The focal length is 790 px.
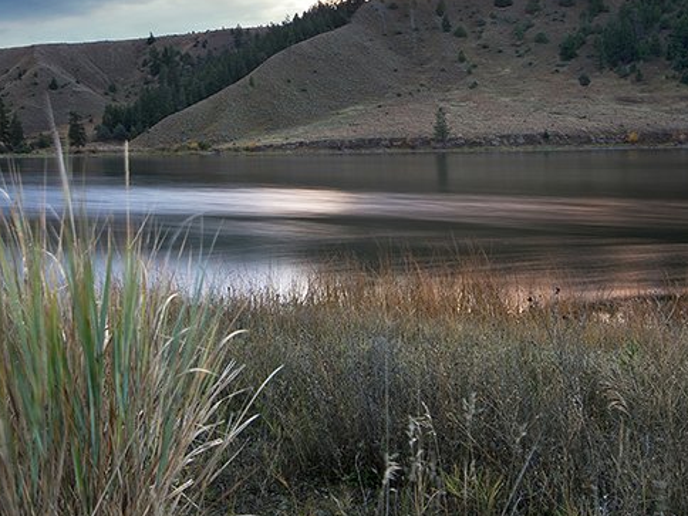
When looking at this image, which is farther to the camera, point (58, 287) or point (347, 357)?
point (347, 357)

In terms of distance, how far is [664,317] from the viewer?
10.6 m

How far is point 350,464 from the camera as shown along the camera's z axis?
456 cm

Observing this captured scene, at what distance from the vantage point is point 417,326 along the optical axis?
814 centimetres

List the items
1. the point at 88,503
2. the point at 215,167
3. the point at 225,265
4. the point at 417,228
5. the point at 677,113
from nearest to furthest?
the point at 88,503
the point at 225,265
the point at 417,228
the point at 215,167
the point at 677,113

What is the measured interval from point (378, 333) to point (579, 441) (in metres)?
2.68

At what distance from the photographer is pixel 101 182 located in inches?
1819

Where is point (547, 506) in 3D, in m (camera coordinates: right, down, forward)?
(0.90, 1.11, 3.88)

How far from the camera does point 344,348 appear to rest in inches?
252

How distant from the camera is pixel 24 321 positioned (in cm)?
240

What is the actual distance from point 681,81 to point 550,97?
1325 cm

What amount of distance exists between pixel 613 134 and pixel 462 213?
152ft

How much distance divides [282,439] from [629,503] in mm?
1917

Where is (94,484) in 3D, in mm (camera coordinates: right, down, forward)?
(-817, 728, 2555)

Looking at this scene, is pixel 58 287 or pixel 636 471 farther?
pixel 636 471

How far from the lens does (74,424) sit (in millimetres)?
2522

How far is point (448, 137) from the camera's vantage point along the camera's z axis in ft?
230

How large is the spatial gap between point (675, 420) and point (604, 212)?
75.2 feet

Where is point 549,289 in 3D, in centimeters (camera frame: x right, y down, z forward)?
(342, 48, 1426)

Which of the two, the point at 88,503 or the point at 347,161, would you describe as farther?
the point at 347,161

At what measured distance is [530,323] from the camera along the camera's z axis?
919 cm

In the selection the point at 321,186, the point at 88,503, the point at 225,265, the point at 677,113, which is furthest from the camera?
the point at 677,113

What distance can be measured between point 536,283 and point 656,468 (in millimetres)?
11060
